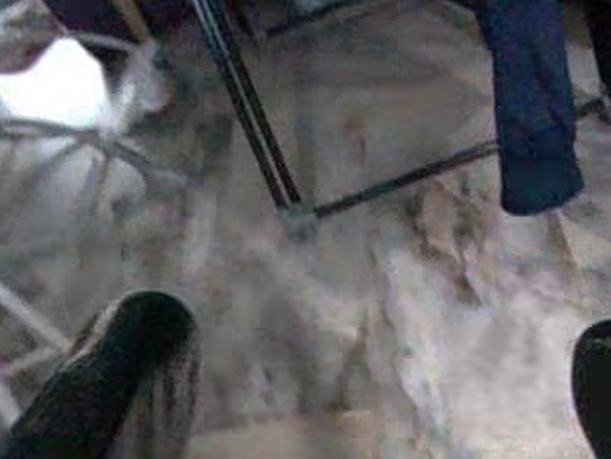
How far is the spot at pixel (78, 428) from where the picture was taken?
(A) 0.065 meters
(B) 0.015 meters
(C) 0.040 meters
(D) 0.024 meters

A

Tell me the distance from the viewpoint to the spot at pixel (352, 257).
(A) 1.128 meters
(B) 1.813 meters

A

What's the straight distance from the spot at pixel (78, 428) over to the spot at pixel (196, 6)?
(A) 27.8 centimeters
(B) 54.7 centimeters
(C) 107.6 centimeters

C

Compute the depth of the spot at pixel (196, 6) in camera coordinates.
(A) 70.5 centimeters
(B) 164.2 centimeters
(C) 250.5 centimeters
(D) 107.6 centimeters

D

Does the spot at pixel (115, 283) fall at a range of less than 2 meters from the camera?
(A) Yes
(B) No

A

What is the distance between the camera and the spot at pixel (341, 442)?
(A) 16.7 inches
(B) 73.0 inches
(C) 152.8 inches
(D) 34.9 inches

D

